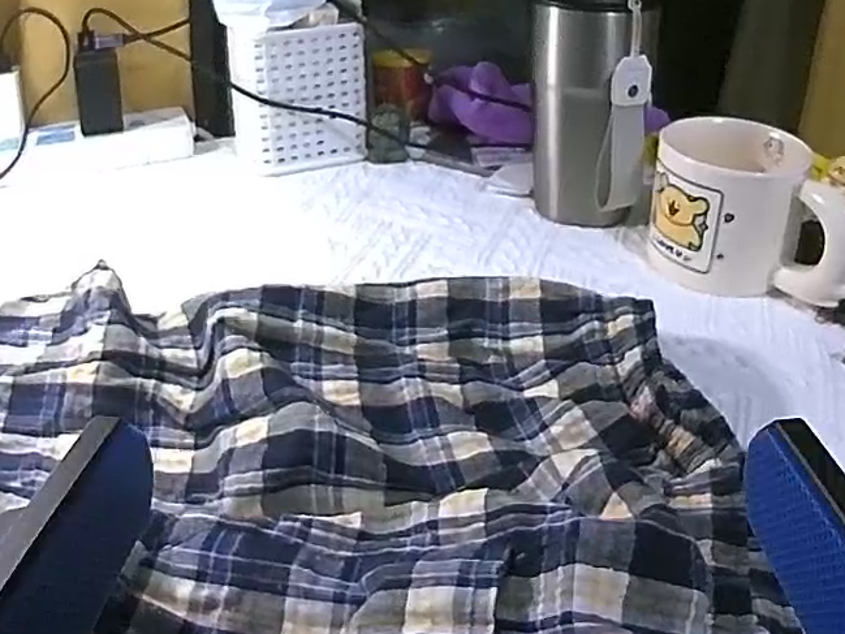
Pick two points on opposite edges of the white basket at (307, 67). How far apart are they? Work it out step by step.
Actual span ≈ 10.9 cm
Edge pixels: (295, 28), (302, 169)
Span in pixels = √((302 - 295)² + (169 - 28)²) = 141 px
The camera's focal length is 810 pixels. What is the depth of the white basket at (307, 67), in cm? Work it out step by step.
Distance from the camera = focal length × actual span / span in pixels = 810 × 10.9 / 141 = 62.6 cm
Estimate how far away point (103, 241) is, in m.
0.51
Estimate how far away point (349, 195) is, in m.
0.58
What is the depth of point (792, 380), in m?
0.38
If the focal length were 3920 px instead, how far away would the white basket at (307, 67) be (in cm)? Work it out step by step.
Distance from the camera = focal length × actual span / span in pixels = 3920 × 10.9 / 141 = 303.0 cm
